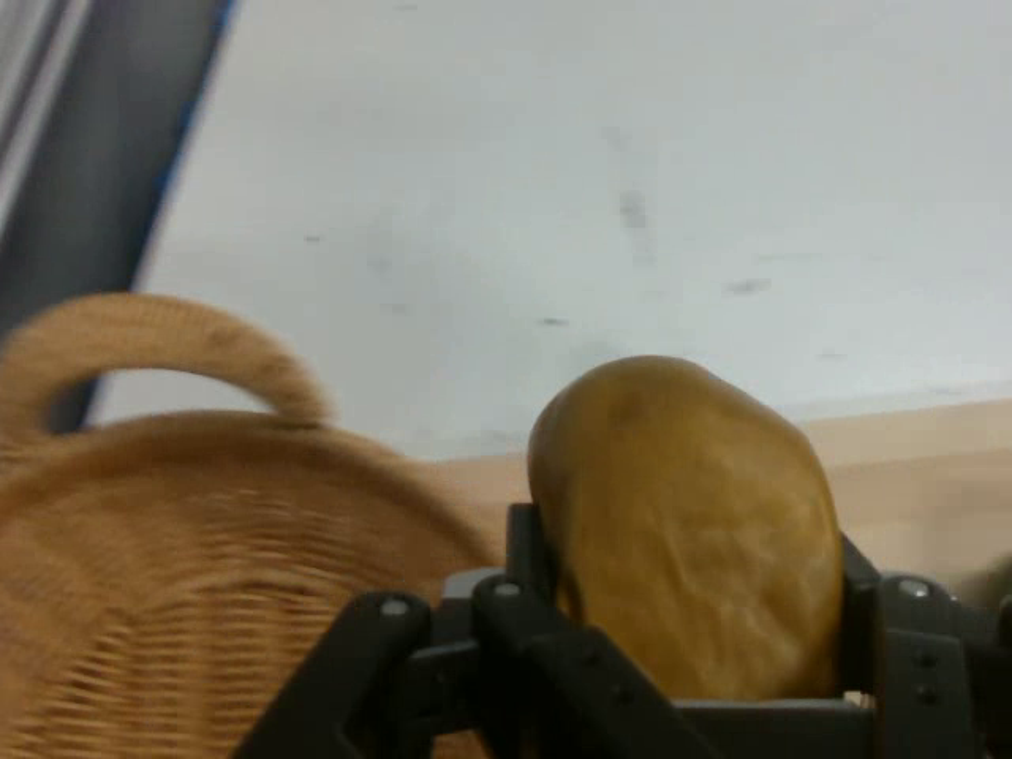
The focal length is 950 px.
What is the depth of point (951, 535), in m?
0.362
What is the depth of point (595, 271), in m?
0.427
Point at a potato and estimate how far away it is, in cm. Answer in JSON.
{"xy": [688, 513], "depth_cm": 14.3}
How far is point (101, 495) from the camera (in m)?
0.332
